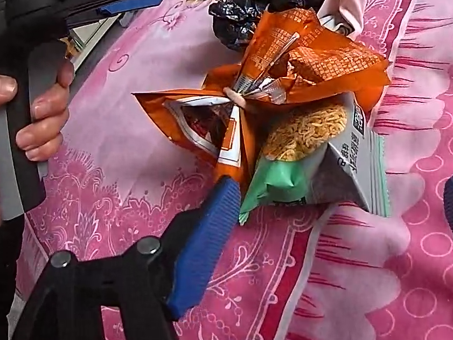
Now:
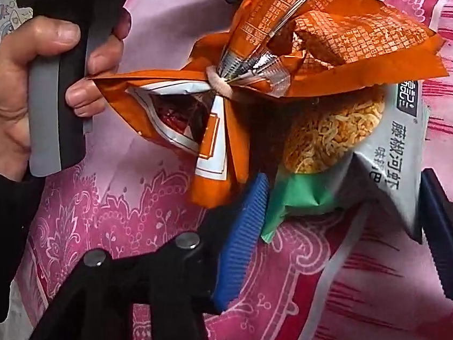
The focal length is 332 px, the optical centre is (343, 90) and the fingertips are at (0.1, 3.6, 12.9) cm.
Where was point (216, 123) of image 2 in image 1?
[234, 125]
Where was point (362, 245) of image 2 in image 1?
[341, 208]
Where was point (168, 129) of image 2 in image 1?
[194, 133]
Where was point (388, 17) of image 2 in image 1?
[353, 49]
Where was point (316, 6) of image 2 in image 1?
[302, 43]
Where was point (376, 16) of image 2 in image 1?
[345, 49]
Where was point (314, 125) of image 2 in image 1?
[294, 130]
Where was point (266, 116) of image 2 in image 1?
[269, 120]
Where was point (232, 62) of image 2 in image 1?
[245, 82]
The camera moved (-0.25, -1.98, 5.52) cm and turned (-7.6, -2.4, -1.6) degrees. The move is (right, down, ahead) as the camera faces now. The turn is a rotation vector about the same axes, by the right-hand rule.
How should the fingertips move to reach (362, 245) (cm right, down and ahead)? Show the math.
Same point in image 1: (341, 208)
Lens distortion: large, but it has little effect on this depth
Without the rotation = (341, 208) rotated by (7.6, 2.4, 1.6) degrees = (352, 160)
Disparity in y = 160 - 245 = -85 px
Pixels from centre = 160 - 90 = 70 px
Depth = (focal length * move down - pixels from centre * move ahead) / disparity = (332 * (-1.98) - 70 * 5.52) / (-85) = (-657.36 - 386.4) / (-85) = -1043.76 / (-85) = 12.3 cm
Right of the camera ~ 0.7 cm
Down from the camera ~ 6.3 cm
Offset = (right, down, depth) - fingertips = (0.7, 6.3, 12.3) - (0.1, 3.6, 12.9) = (0.6, 2.7, -0.6) cm
Would closing now pinch that exact spot? no
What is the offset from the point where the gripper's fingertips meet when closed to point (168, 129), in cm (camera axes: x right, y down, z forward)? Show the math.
Same point in image 1: (194, 133)
Lens distortion: large, but it has little effect on this depth
Without the rotation = (194, 133) rotated by (7.6, 2.4, 1.6) degrees = (211, 84)
Disparity in y = 84 - 129 = -45 px
Pixels from centre = 84 - 90 = -6 px
Depth = (focal length * move down - pixels from centre * move ahead) / disparity = (332 * (-1.98) - (-6) * 5.52) / (-45) = (-657.36 - (-33.12)) / (-45) = -624.24 / (-45) = 13.9 cm
Right of the camera ~ -8.2 cm
Down from the camera ~ 1.8 cm
Offset = (right, down, depth) - fingertips = (-8.2, 1.8, 13.9) - (0.1, 3.6, 12.9) = (-8.3, -1.8, 1.0) cm
Would closing now pinch that exact spot? no
